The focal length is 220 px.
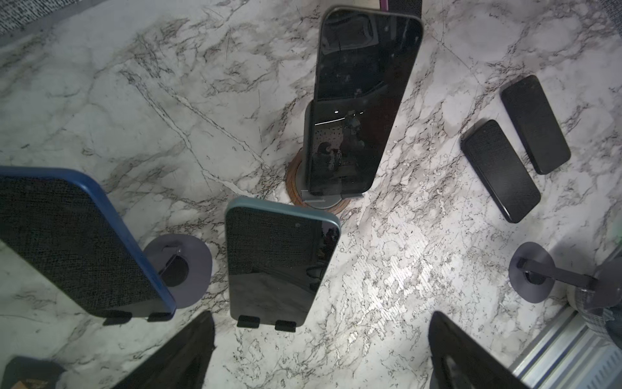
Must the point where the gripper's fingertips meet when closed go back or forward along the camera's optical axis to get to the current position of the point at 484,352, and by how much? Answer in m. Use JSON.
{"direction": "back", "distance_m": 0.024}

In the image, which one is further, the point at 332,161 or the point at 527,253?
the point at 527,253

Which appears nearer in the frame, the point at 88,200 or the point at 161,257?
the point at 88,200

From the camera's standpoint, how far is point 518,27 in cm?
36.9

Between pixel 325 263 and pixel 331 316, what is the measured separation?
6.66 inches

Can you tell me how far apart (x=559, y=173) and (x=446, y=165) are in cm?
21.1

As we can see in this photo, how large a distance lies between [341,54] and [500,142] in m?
0.329

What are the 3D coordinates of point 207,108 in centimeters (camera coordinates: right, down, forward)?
(-14.1, -10.7, 27.8)

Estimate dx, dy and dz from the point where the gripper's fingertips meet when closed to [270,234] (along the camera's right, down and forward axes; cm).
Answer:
(-2.9, -3.0, 3.6)

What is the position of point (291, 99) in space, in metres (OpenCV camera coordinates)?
(-0.035, -0.126, 0.297)

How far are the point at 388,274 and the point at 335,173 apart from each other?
16.7 centimetres

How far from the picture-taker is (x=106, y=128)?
10.14 inches

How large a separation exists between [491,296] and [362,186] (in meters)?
0.273

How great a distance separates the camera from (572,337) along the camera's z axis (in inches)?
13.28

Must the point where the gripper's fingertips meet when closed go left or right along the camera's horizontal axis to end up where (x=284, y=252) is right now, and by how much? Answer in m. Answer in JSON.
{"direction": "left", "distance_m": 0.021}

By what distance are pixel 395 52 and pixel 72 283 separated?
275 millimetres

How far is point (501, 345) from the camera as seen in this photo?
12.56 inches

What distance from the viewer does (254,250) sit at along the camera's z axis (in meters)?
0.140

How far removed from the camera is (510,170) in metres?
0.336

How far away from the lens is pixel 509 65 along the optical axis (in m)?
0.360

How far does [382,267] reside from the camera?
299 mm

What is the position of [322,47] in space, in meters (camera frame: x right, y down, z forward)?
(0.003, -0.090, 0.139)

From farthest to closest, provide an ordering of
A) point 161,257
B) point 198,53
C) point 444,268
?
1. point 444,268
2. point 198,53
3. point 161,257

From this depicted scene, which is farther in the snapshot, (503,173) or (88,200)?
(503,173)

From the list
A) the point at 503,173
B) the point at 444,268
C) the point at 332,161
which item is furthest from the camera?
the point at 503,173

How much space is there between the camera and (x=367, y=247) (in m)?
0.298

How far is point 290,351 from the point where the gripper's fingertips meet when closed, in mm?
222
